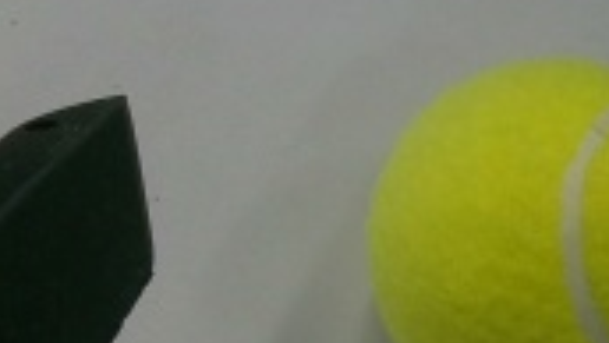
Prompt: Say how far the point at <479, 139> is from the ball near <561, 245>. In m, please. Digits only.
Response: 0.020

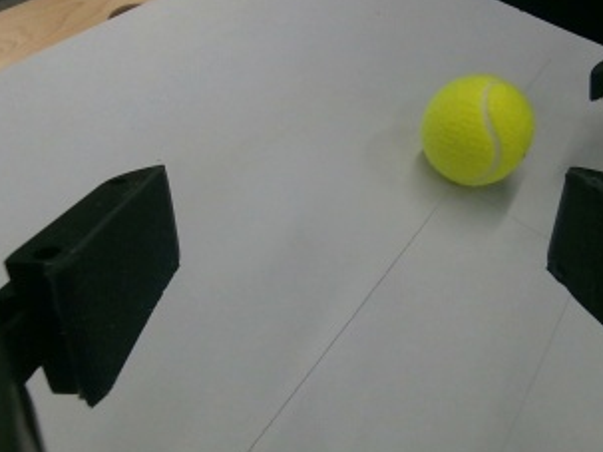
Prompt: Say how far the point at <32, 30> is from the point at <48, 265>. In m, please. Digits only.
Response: 0.411

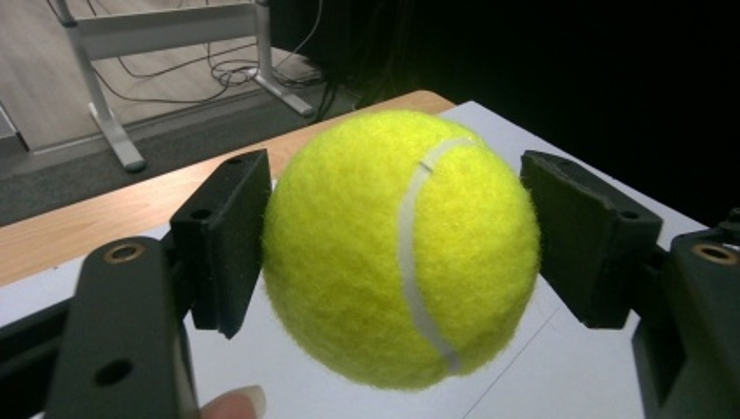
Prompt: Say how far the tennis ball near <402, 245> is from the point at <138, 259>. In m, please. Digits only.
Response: 0.049

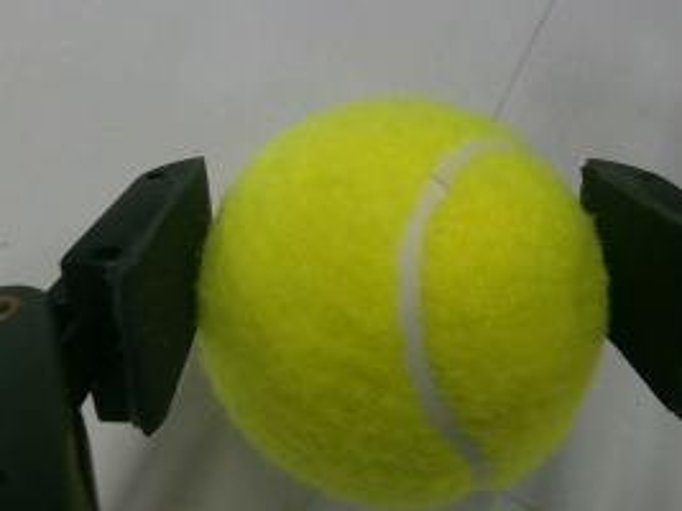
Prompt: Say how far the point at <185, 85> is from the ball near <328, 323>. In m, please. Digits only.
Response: 0.103

